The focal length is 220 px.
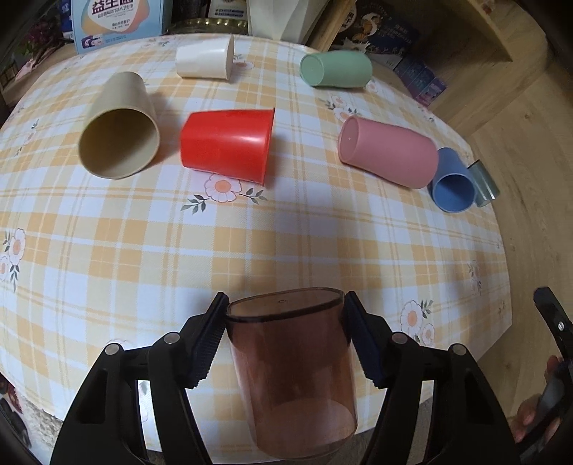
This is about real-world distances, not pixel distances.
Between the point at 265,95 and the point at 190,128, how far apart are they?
0.496 ft

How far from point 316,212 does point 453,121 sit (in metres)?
0.604

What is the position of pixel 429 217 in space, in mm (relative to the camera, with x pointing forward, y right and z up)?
(259, 202, 28)

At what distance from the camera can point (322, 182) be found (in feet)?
0.698

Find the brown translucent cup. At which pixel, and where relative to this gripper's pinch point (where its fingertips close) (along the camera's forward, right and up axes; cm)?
(292,375), offset (-5.3, 0.3, -2.2)

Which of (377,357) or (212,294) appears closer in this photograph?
(377,357)

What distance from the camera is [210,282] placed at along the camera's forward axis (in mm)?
151

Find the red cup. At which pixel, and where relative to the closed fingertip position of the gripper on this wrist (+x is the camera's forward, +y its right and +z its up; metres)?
(227, 142), offset (0.006, -0.039, 0.099)

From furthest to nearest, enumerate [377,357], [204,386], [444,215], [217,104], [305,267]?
[444,215], [217,104], [305,267], [204,386], [377,357]

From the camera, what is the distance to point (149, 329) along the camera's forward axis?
0.126 meters

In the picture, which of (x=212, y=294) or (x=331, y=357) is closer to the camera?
(x=331, y=357)

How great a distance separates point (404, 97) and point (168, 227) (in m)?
0.563

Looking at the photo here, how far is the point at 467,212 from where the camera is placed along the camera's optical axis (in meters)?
0.318

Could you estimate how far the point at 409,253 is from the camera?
0.222 meters

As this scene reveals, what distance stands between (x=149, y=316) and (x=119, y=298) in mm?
27

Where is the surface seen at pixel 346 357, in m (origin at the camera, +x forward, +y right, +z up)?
(0.089, 0.028, -0.056)

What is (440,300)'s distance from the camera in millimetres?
220

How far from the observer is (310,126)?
0.238 metres

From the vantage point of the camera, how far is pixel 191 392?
11.9 centimetres
